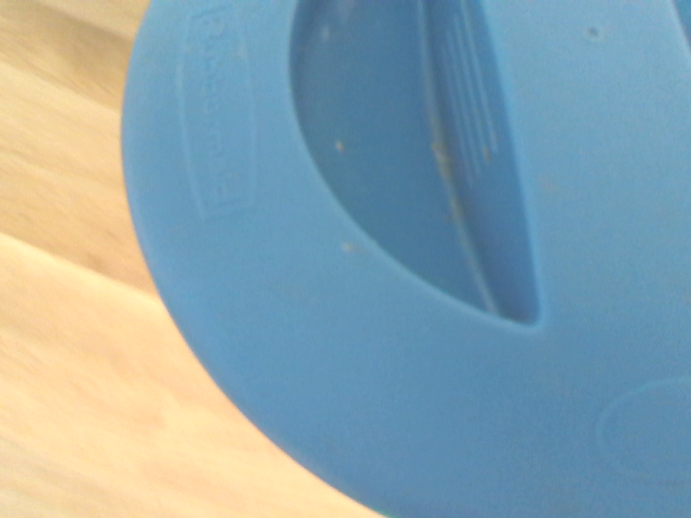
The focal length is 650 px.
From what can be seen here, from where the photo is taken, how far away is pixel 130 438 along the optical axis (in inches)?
14.76

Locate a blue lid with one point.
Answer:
(356, 325)

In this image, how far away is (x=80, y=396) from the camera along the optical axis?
1.239 ft

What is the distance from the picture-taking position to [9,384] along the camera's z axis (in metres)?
0.377

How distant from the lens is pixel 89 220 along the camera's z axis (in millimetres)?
399

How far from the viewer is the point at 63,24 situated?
441mm

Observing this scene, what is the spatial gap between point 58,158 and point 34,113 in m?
0.036

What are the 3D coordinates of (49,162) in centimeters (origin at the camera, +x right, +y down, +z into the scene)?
(-18.4, -5.6, 40.9)

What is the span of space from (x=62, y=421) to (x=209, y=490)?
93 mm

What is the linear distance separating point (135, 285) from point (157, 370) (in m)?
0.052

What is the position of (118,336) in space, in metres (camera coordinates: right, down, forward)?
(-0.133, 0.049, 0.383)

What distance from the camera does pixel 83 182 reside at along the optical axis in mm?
407

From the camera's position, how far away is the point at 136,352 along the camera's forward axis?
0.382 meters

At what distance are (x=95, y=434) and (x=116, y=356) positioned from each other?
0.146ft

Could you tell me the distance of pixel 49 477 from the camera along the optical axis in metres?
0.370
